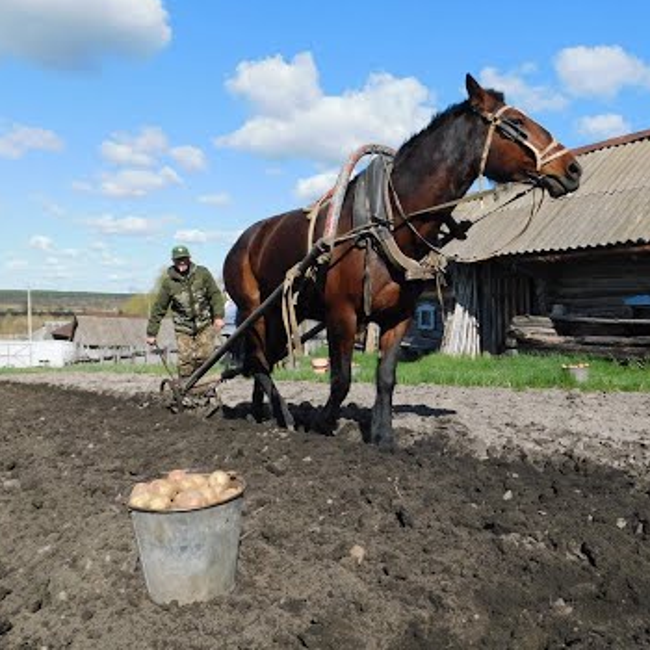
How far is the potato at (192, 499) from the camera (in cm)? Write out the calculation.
Edges: (172, 502), (207, 498)
Real span ≈ 14.8 cm
Apparent span = √((207 − 172)² + (502 − 498)²) = 35 px
Focal length ≈ 730 px
Distance = focal length × real span / apparent span = 730 × 14.8 / 35 = 308.7 cm
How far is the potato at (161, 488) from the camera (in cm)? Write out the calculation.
Edges: (149, 485), (177, 489)
Real span ≈ 12.4 cm
Apparent span = √((177 − 149)² + (489 − 485)²) = 28 px
Distance = focal length × real span / apparent span = 730 × 12.4 / 28 = 323.3 cm
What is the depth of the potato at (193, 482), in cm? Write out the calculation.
Edges: (180, 481), (206, 478)
Real span ≈ 11.9 cm
Apparent span = √((206 − 180)² + (481 − 478)²) = 26 px
Distance = focal length × real span / apparent span = 730 × 11.9 / 26 = 334.1 cm
